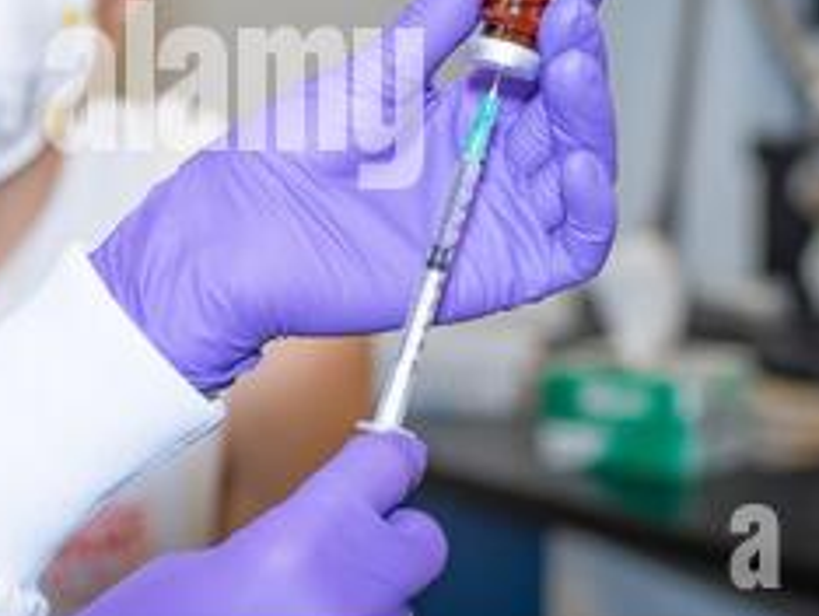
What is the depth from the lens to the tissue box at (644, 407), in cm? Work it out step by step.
Opposite edges: (535, 415), (751, 415)
True span across the view ≈ 16.6 cm
Apparent span = 751 − 535 = 216 px
Focal length ≈ 2330 px
Distance from the camera = focal length × true span / apparent span = 2330 × 16.6 / 216 = 179.1 cm
